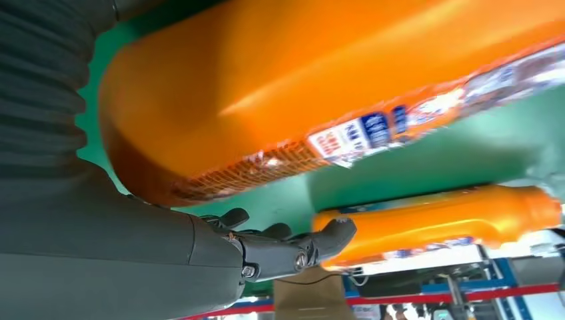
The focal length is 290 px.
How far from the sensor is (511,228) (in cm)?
30.2

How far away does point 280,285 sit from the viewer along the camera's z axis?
2.880 feet

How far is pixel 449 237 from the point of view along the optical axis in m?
0.320

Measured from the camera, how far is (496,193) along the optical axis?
313mm

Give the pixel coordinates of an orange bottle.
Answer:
(300, 87)

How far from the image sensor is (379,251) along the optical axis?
0.345 meters
